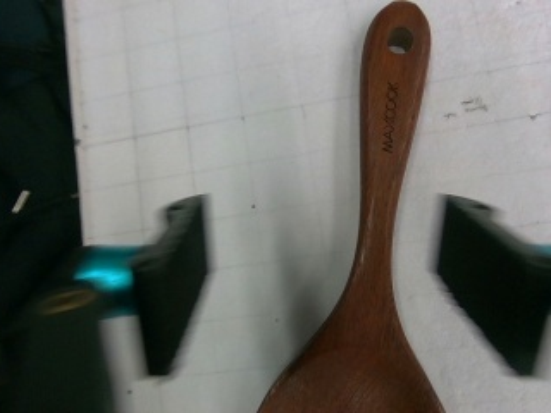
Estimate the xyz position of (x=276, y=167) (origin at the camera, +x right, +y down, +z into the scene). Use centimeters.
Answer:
(0.0, -1.5, 14.7)

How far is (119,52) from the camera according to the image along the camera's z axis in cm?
16.4

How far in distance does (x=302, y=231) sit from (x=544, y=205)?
0.088 metres

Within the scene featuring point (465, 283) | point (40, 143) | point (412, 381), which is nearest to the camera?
point (465, 283)

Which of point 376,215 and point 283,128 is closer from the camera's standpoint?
point 376,215

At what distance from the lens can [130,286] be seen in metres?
0.066

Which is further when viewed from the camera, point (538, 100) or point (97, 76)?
point (97, 76)

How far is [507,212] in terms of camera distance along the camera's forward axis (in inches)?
5.24

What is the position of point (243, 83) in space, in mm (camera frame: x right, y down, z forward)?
(-13, -50, 151)

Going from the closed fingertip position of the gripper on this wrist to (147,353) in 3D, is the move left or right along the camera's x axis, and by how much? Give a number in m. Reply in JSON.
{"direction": "left", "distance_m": 0.034}

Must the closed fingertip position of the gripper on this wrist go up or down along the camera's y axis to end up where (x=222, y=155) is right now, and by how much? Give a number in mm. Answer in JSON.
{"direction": "up", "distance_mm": 27}

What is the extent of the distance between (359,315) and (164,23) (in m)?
0.141

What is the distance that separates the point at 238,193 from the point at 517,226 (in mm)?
104

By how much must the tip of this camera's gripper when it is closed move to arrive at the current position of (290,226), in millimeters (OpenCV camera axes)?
(-6, 1, 32)

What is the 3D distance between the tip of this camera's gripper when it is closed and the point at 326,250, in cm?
3.2

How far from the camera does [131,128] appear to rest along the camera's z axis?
0.527 ft

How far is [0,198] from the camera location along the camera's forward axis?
0.862 ft

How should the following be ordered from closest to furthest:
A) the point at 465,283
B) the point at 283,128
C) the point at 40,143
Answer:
the point at 465,283
the point at 283,128
the point at 40,143

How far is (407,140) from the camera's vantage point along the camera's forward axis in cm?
12.8

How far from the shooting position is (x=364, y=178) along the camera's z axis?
12.9cm

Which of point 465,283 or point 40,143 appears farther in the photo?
point 40,143

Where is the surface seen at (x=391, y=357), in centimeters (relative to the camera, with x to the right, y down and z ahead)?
(3.8, 5.0, 12.2)

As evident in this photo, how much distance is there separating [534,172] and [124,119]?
0.533 ft

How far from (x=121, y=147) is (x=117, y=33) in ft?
0.166

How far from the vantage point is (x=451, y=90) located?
13.8 cm

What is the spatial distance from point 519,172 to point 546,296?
0.288 ft

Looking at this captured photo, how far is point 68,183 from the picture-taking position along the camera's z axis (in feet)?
0.886
